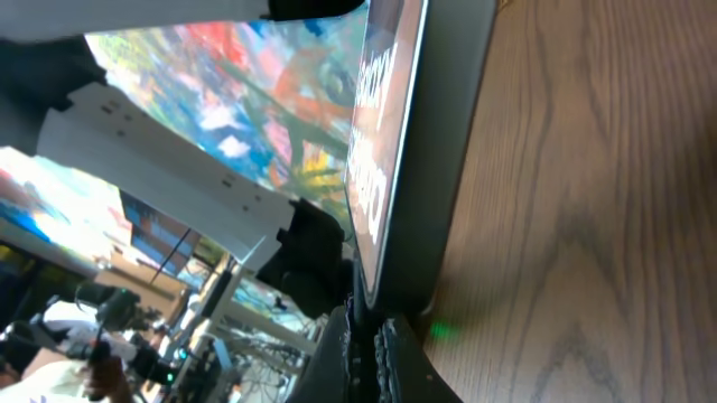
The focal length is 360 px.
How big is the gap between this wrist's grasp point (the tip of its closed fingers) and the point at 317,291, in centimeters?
24.6

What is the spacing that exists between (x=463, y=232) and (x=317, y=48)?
629 millimetres

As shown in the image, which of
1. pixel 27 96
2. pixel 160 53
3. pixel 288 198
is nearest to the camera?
pixel 27 96

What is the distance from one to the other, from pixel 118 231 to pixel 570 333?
2994mm

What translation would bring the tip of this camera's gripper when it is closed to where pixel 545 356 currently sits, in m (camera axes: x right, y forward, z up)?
(0.129, 0.150, -0.072)

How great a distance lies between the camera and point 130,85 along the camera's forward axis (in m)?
1.205

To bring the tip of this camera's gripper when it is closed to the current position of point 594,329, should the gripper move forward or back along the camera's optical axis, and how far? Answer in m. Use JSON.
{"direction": "forward", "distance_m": 0.133}

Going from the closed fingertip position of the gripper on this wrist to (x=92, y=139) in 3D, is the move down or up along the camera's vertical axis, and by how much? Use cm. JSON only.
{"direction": "up", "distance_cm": 7.9}

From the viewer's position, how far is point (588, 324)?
0.762ft

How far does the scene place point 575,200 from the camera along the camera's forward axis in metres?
0.292

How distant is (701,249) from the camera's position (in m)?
0.203

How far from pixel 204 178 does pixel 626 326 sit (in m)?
0.314

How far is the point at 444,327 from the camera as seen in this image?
342 millimetres

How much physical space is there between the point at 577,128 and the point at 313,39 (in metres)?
0.654

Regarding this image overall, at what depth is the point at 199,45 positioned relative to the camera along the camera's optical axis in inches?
37.71

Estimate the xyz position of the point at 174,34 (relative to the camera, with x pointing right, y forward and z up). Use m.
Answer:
(-0.480, 0.956, 0.439)

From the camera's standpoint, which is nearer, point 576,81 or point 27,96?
point 27,96

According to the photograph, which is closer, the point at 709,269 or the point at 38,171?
the point at 709,269

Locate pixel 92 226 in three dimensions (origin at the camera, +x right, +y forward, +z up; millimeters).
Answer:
(-1974, 2706, -202)

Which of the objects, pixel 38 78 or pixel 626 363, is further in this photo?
pixel 38 78

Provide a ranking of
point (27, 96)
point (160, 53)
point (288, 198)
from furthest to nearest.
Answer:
point (160, 53)
point (288, 198)
point (27, 96)

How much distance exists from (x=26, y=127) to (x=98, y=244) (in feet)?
11.243

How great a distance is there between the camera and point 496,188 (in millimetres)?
385

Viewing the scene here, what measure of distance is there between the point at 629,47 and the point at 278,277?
0.382 meters

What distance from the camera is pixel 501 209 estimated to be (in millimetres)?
362

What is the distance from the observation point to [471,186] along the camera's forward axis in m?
0.428

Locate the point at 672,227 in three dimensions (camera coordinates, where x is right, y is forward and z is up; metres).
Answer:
(0.195, 0.221, -0.017)
